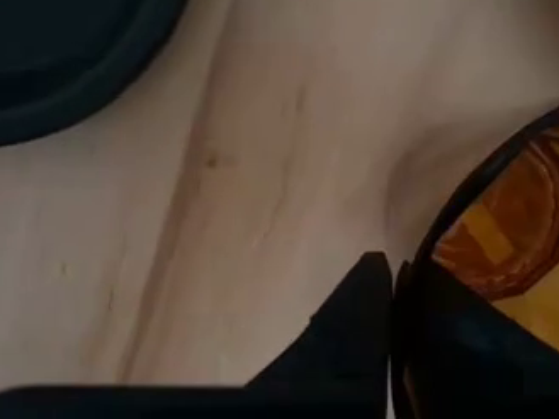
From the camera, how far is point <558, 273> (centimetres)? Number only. 16.3
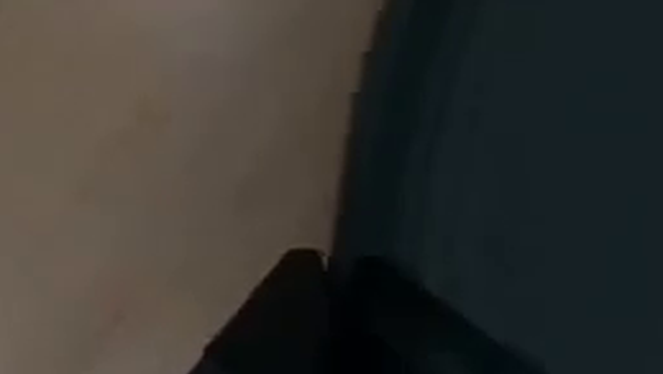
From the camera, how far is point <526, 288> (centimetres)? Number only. 13.6
